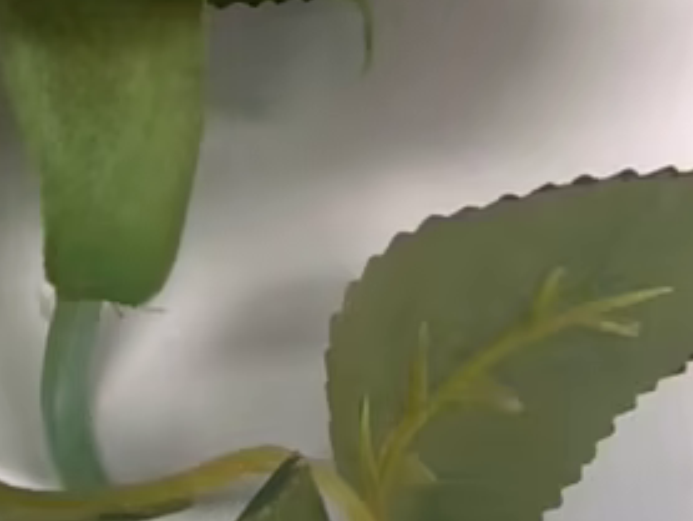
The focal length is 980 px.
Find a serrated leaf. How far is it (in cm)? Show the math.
Location: (582, 305)
Edges: (473, 209), (640, 393)
Span in the image = √((640 - 473)² + (393 - 209)²) = 248 px
Real span ≈ 2.3 cm
Distance from the camera = focal length × real span / span in the image = 980 × 2.3 / 248 = 9.1 cm
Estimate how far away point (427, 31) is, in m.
0.10
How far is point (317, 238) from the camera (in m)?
0.10
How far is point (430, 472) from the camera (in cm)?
9.0
